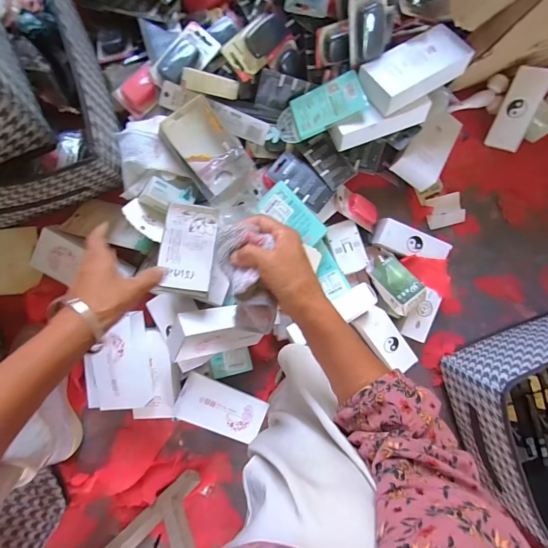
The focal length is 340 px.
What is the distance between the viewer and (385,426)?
1.032 ft

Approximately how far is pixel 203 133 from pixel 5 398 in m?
0.417

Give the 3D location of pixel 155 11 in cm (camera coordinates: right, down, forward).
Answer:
(-18.2, -40.0, 52.5)

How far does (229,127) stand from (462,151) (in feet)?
1.468

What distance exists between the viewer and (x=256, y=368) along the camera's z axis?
0.648 metres

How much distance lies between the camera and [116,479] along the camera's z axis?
60.8cm

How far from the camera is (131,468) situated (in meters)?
0.616

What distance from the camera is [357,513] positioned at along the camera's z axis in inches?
9.54

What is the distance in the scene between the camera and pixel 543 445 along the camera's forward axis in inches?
26.45

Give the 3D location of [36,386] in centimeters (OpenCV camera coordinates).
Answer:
(-18.3, 8.6, 26.5)

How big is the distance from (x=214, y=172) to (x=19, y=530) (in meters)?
0.614

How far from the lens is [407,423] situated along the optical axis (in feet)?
1.000

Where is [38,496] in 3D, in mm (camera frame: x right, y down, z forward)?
(-388, 366, 566)

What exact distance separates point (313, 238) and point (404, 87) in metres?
0.248

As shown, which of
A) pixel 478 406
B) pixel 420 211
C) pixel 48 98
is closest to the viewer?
pixel 48 98

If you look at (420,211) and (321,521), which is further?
(420,211)

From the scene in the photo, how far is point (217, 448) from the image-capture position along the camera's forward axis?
0.633 meters

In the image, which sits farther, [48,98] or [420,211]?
[420,211]

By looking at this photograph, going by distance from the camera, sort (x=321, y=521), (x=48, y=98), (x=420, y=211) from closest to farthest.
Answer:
(x=321, y=521) → (x=48, y=98) → (x=420, y=211)

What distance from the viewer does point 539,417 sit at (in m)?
0.681

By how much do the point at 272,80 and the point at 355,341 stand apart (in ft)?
1.386

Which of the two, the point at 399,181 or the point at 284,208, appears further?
the point at 399,181

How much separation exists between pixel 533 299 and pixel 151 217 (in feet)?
2.458
